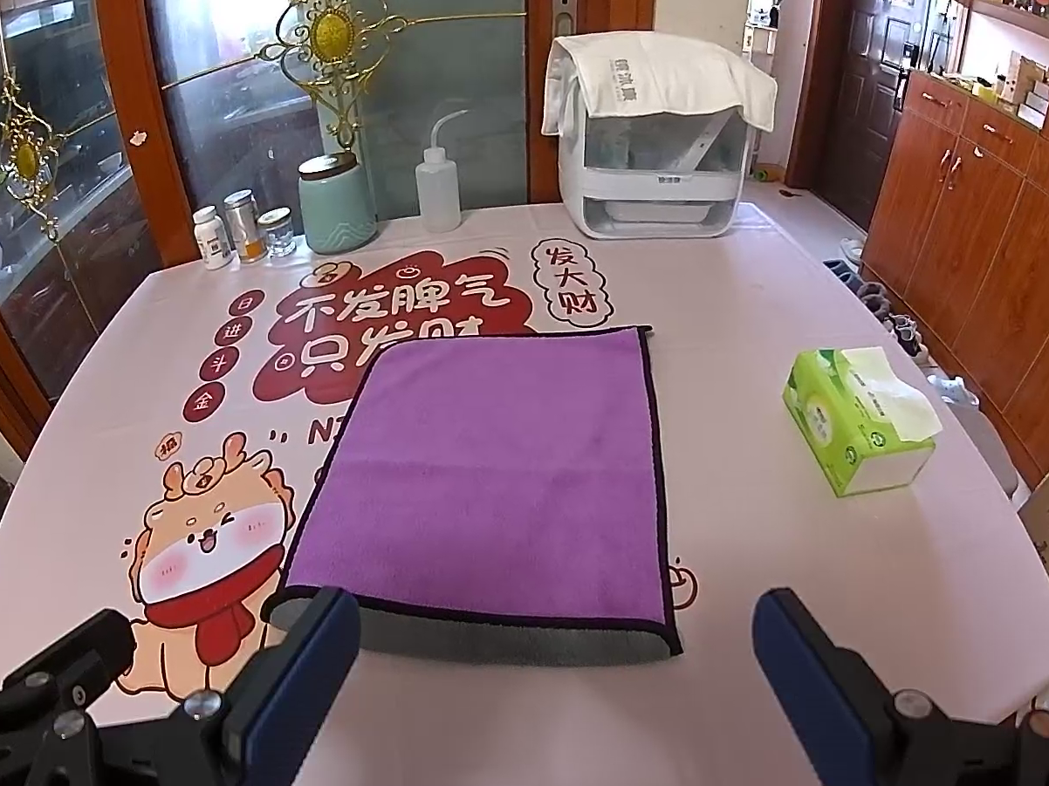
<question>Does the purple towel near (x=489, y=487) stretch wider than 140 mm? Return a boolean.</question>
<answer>true</answer>
